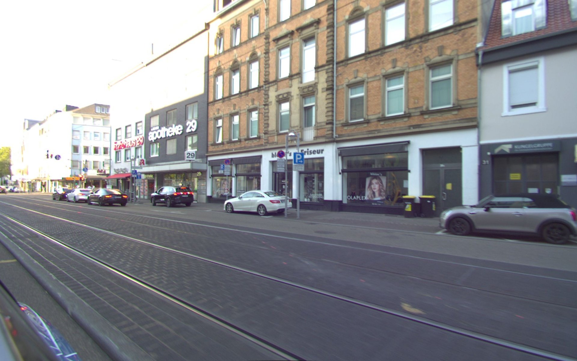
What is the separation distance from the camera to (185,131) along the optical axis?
98.7ft

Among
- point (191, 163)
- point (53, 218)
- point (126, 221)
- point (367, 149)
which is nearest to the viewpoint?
point (126, 221)

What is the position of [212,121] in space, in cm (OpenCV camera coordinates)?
(-648, -504, 2710)

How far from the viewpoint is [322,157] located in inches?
739

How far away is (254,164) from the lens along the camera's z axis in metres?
23.5

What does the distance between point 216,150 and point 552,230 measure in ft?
75.5

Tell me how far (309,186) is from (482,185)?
9.86 metres

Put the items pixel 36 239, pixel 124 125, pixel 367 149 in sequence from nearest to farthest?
pixel 36 239 < pixel 367 149 < pixel 124 125

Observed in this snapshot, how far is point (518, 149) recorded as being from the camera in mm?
12436

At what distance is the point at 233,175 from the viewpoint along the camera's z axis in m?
24.8

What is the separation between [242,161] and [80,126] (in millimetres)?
57078

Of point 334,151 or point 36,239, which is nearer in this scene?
point 36,239

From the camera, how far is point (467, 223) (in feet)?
33.0

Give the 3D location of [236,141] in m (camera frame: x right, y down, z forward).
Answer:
(-3.87, -3.01, 24.61)

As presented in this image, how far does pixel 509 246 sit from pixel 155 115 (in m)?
34.3

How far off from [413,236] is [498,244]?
94.6 inches

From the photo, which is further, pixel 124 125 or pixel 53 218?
pixel 124 125

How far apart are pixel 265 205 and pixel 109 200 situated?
1439cm

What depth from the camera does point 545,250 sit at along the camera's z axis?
309 inches

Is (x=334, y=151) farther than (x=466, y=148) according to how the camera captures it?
Yes

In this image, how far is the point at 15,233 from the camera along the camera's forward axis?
29.2ft

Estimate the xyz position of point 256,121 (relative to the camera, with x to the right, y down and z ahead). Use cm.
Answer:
(-220, -440, 2360)

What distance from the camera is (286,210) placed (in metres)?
16.0
